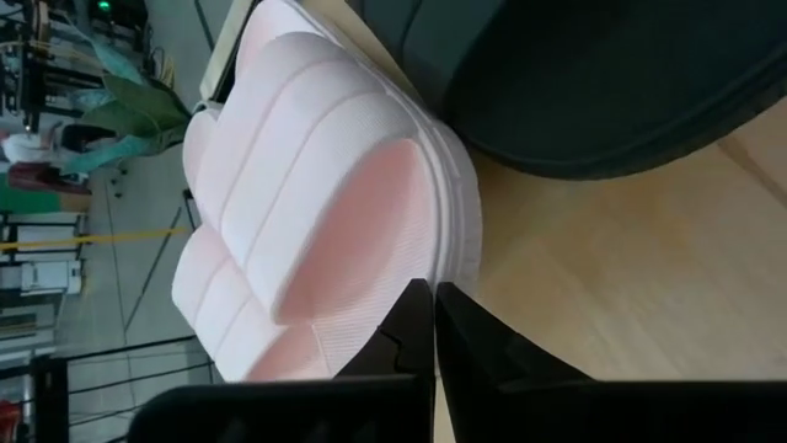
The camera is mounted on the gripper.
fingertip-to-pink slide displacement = Left: 3.4 cm; up: 2.2 cm; forward: 5.0 cm
